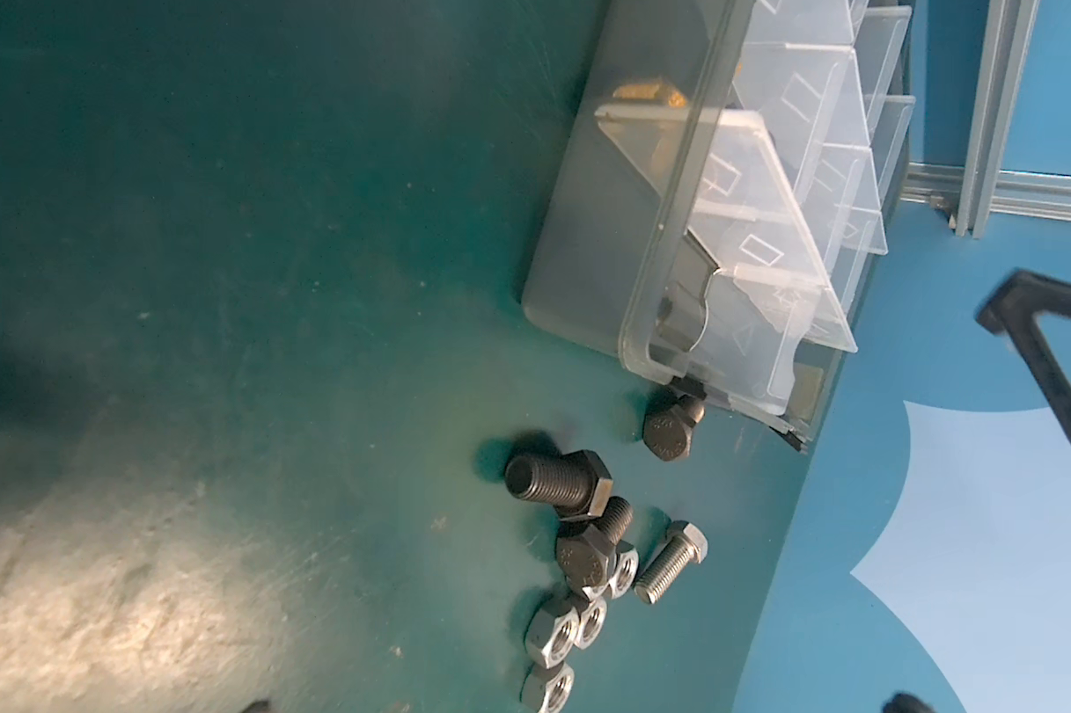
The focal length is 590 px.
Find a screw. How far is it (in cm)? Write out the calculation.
Pixel: (684, 540)
Endpoints: (649, 603), (695, 527)
Size in the image = √((695 − 649)² + (603 − 527)²) = 89 px
Actual size ≈ 4.9 cm
Depth = focal length × actual size ÷ size in the image = 590 × 4.9 ÷ 89 = 32.5 cm
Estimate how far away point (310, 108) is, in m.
0.118
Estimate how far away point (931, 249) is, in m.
0.688
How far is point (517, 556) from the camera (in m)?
0.228
